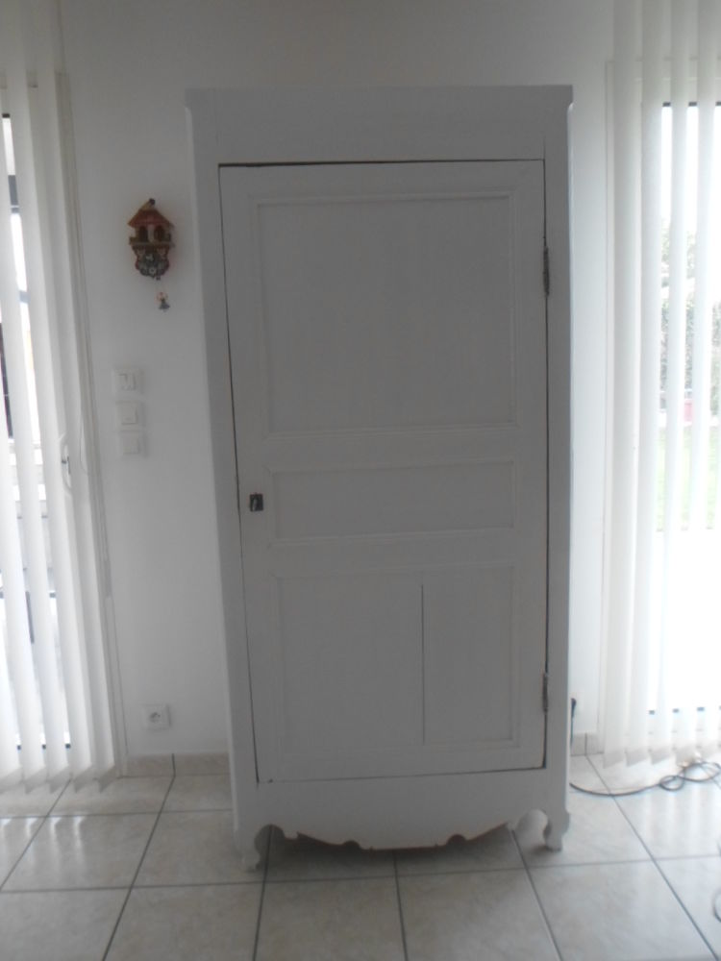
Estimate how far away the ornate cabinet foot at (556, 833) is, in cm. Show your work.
Opposite edges: (564, 809), (552, 851)
True span ≈ 11.7 cm
Apparent span = √((564 - 552)² + (851 - 809)²) = 44 px
Focal length ≈ 720 px
Distance = focal length × true span / apparent span = 720 × 11.7 / 44 = 191.5 cm
